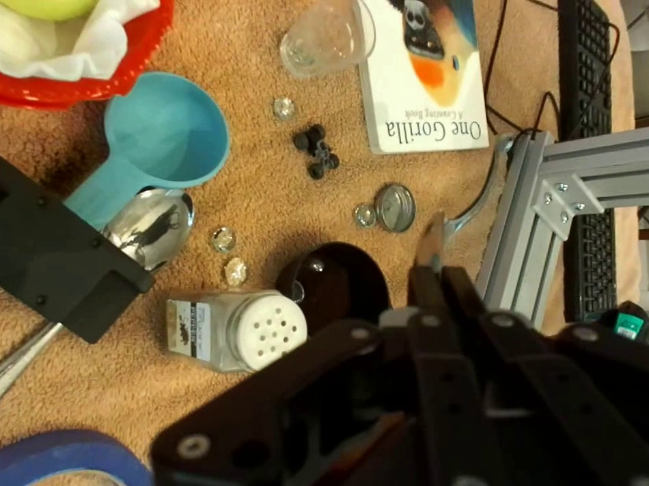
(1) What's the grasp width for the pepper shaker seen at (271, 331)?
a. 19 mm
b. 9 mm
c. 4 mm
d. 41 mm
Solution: d.
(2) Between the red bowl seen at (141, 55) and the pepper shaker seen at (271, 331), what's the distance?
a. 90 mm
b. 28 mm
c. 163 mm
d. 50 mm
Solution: c.
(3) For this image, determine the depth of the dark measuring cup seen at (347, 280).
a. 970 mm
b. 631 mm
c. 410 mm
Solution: c.
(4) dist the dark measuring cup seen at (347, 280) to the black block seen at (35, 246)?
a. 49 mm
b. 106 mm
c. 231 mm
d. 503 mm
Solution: c.
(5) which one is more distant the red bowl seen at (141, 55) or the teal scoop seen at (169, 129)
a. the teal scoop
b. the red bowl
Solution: a.
